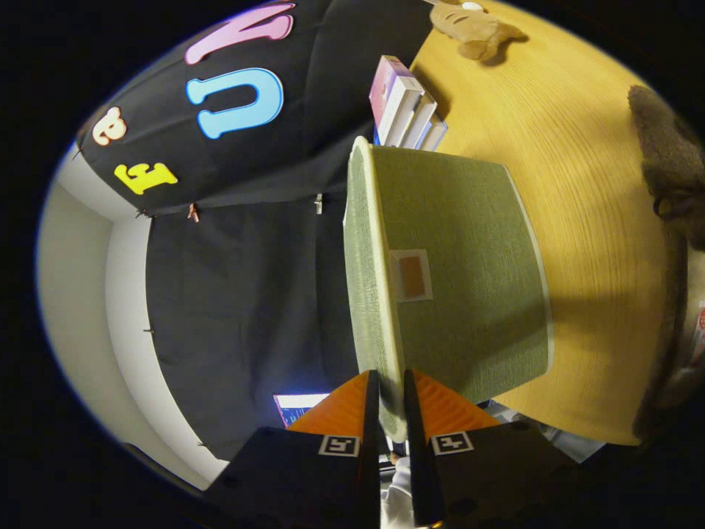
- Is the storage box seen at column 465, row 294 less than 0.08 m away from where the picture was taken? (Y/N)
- N
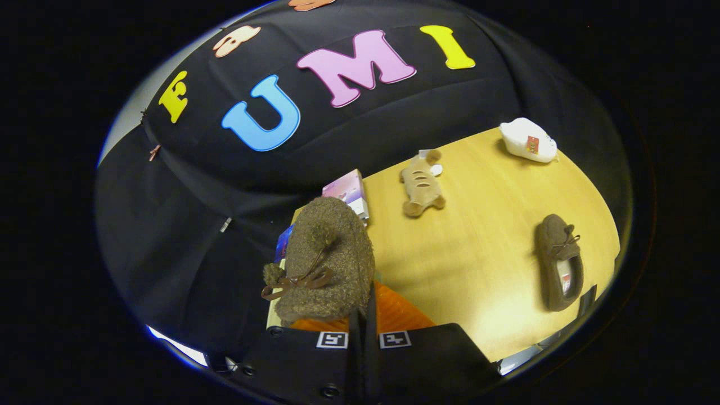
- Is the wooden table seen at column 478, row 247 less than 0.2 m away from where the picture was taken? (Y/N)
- N
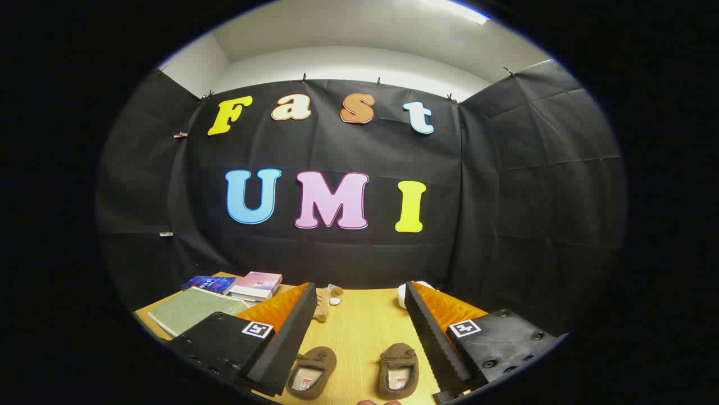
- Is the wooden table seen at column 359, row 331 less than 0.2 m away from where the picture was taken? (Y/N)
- N
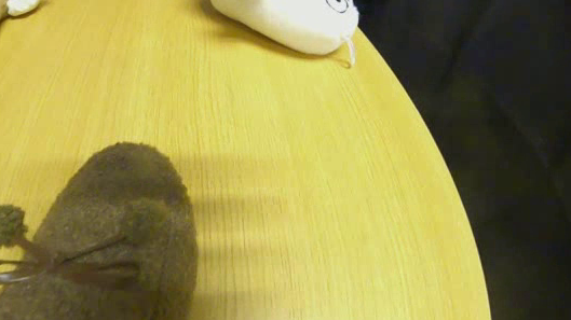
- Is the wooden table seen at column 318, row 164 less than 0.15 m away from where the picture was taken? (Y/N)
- N
